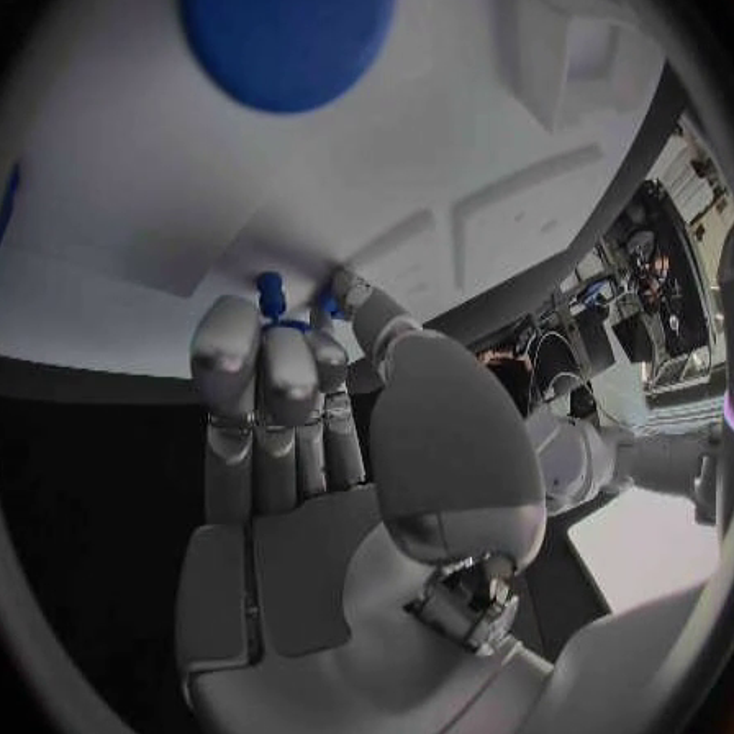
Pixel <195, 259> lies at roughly 70mm from the camera.
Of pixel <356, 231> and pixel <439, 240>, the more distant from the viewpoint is pixel <439, 240>.
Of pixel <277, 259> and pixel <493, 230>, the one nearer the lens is pixel <277, 259>.
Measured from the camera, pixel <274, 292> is 100mm away.
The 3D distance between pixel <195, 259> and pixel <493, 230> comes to 165mm.
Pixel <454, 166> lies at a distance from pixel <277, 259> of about 90mm.
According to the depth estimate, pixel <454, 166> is 80mm from the camera.
